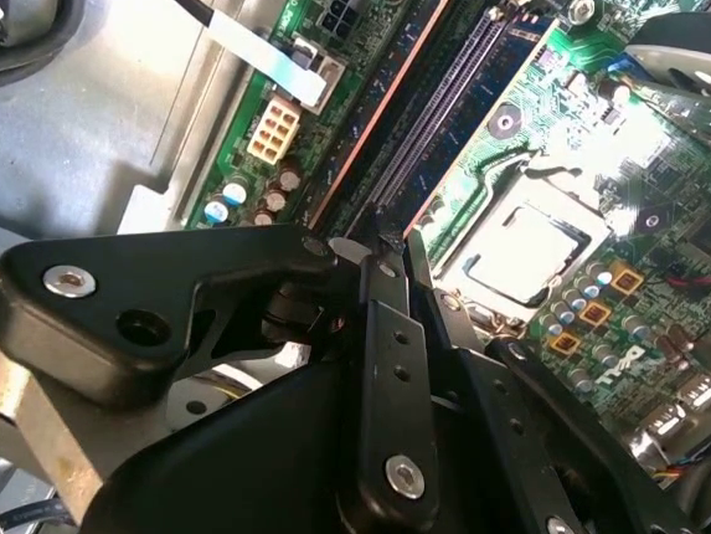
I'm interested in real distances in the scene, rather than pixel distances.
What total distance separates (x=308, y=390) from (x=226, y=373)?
154 mm

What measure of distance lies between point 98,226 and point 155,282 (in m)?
0.141

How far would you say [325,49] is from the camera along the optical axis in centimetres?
15.2

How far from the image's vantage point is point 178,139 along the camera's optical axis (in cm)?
18.2

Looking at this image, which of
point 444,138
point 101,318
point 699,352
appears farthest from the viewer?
point 699,352

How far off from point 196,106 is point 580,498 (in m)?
0.165

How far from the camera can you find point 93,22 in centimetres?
16.3

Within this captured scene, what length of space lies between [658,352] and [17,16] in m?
0.285

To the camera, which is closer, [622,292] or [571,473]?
[571,473]

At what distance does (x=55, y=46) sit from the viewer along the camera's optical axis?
159 millimetres

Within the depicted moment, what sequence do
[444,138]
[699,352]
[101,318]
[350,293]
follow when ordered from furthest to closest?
[699,352], [444,138], [350,293], [101,318]

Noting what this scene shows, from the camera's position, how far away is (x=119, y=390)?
0.066 m

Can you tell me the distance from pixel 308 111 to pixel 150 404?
0.114 meters

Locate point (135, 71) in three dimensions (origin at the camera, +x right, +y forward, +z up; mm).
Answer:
(-76, 171, 68)

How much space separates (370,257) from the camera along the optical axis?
127 millimetres

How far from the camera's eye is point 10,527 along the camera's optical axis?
128 mm

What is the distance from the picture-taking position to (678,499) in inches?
7.49

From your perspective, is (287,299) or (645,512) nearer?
(645,512)

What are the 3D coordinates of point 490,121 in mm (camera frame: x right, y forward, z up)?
(46, 167, 50)

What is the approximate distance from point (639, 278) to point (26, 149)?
242 mm

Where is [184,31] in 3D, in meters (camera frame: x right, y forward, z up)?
(-0.057, 0.165, 0.079)

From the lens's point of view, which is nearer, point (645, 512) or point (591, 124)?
point (645, 512)

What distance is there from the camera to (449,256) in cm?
19.0
